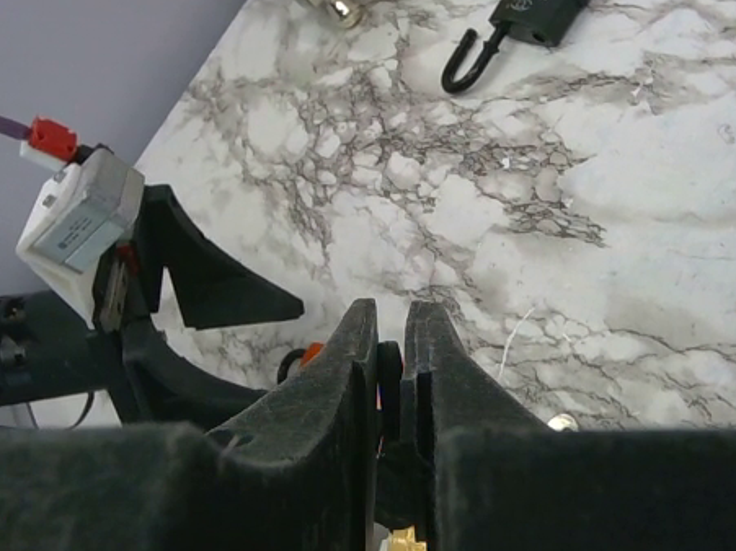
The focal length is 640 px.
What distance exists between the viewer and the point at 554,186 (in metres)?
0.361

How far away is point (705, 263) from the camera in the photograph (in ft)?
0.949

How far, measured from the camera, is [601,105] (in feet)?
1.183

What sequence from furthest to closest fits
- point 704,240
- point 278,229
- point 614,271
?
1. point 278,229
2. point 614,271
3. point 704,240

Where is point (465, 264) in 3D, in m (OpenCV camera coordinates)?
(0.059, -0.006, 0.381)

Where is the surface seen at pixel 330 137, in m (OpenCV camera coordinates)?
(-0.030, -0.111, 0.516)

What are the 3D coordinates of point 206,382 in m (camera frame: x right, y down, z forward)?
(-0.077, 0.051, 0.320)

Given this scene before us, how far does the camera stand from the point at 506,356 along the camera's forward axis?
1.119ft

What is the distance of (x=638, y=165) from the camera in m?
0.331

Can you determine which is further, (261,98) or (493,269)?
(261,98)

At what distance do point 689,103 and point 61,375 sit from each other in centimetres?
35.0

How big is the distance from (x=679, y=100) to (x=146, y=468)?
36.0cm

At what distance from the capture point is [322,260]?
0.466 metres

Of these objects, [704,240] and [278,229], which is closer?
[704,240]

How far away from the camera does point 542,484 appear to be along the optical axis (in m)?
0.033

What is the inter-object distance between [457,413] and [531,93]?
35.6cm

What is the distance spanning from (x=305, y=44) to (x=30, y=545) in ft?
2.010

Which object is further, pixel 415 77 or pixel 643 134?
pixel 415 77

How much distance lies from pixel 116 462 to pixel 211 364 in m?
0.480

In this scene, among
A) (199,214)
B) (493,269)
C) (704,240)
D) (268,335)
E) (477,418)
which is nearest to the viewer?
(477,418)

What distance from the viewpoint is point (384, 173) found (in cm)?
45.9

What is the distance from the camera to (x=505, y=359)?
1.119ft

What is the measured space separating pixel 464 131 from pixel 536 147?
0.061 m
